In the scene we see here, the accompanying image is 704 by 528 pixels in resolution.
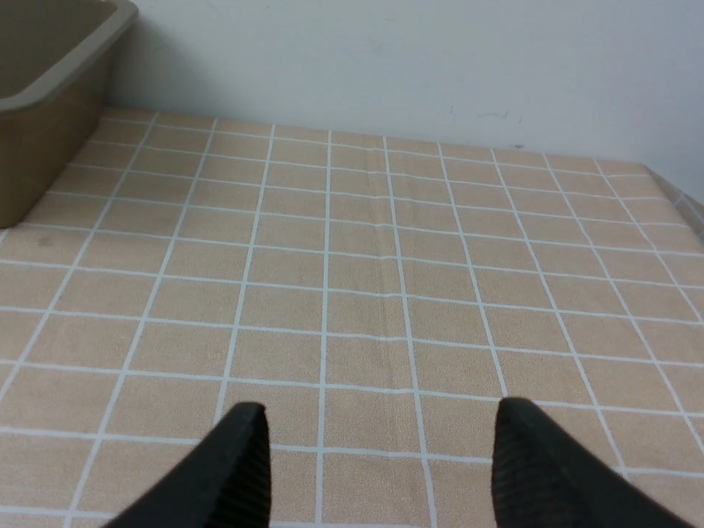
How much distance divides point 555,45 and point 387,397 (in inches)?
14.42

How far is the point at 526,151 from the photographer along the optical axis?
2.006 ft

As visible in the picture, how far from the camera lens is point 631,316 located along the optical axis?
0.417m

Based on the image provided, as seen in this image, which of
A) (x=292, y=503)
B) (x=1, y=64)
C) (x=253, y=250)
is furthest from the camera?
(x=1, y=64)

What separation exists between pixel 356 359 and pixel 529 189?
0.871 feet

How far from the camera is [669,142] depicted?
1.992 feet

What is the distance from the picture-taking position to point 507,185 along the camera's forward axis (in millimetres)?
548

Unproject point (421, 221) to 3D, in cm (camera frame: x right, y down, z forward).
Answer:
(5.1, -3.1, 48.4)

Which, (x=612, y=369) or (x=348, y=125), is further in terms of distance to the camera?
(x=348, y=125)

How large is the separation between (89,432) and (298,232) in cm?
20.1

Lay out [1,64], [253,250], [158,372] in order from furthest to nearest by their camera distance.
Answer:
[1,64] > [253,250] > [158,372]

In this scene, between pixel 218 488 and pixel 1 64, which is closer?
pixel 218 488

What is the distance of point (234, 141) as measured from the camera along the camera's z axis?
555 mm

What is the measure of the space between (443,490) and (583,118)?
0.415m

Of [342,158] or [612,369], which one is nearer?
[612,369]

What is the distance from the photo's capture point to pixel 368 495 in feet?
0.932

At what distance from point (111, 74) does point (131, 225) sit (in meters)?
0.197

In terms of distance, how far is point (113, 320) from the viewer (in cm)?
35.7

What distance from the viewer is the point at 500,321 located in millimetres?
397

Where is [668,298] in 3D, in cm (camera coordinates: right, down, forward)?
(20.9, 2.3, 43.8)

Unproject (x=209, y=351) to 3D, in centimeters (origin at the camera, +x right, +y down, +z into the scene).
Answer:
(-7.4, 4.6, 34.7)

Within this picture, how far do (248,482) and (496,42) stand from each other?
52.3cm

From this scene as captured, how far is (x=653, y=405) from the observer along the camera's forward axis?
1.155 ft
